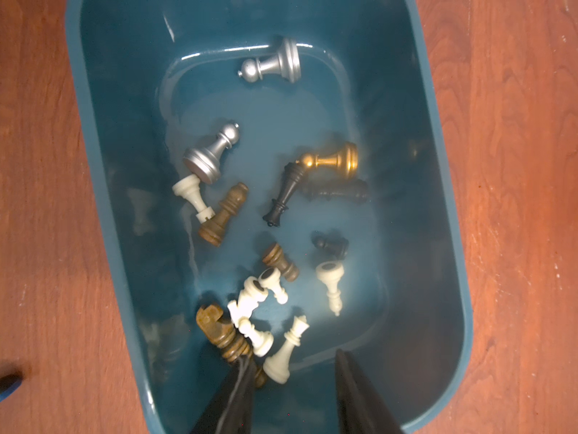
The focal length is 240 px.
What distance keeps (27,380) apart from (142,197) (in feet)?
0.457

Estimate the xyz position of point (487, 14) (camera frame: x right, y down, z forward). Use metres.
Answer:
(0.177, -0.169, 0.212)

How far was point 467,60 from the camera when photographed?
0.207 metres

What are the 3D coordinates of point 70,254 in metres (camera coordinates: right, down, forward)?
(-0.142, 0.023, 0.163)

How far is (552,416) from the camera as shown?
8.15 inches

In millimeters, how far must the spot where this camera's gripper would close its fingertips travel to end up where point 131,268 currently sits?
81

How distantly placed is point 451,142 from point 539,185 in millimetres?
97

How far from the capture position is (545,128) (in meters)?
0.215

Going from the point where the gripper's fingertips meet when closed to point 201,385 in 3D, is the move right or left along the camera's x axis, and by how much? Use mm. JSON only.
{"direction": "left", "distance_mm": 56}

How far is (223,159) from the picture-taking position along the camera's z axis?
173 mm

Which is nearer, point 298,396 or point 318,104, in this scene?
point 298,396

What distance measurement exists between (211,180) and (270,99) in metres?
0.072

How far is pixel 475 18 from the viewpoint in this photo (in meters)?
0.210

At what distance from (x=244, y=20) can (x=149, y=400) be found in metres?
0.202

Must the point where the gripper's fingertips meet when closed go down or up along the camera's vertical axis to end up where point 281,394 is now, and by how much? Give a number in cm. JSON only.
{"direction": "down", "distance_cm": 5.8}

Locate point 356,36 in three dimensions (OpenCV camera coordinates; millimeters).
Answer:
(45, -111, 160)

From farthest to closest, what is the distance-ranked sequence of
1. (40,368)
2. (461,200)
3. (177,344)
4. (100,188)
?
1. (461,200)
2. (40,368)
3. (177,344)
4. (100,188)

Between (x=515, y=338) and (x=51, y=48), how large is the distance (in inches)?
16.21

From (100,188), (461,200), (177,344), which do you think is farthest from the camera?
(461,200)

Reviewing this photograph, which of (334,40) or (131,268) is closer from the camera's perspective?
(131,268)

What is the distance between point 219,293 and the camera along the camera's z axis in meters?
0.169

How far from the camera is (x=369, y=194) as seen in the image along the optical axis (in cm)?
18.1

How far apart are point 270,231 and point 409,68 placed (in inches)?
4.92

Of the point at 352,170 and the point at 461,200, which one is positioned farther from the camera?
the point at 461,200

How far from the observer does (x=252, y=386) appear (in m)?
0.081

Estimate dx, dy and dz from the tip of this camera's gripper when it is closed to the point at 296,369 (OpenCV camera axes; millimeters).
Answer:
(2, 50, 77)

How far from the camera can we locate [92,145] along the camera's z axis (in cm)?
10.6
